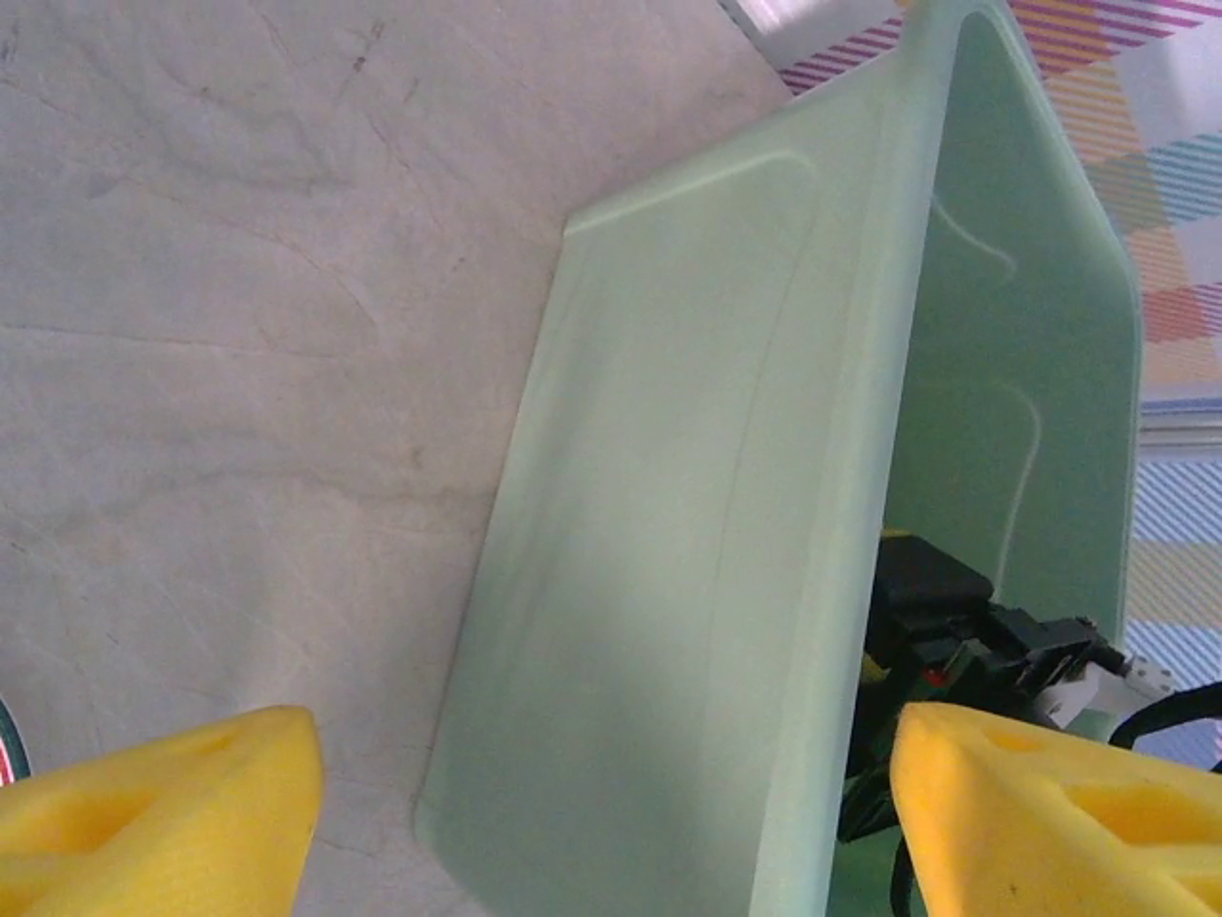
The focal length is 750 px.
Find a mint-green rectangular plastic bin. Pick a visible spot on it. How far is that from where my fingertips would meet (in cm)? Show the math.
Where the fingertips would meet: pixel (606, 744), depth ≈ 9.3 cm
Mint-green rectangular plastic bin: pixel (860, 316), depth ≈ 19.1 cm
Ahead = object depth - fingertip depth = 19.1 - 9.3 = 9.8 cm
Right of the fingertips ≈ 6.6 cm
Down from the fingertips ≈ -7.2 cm
Total distance = √(ahead² + right² + down²) = √(9.8² + 6.6² + (-7.2)²) = 13.8 cm
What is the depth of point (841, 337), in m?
0.207
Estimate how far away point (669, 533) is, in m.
0.243
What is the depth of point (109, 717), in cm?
23.5
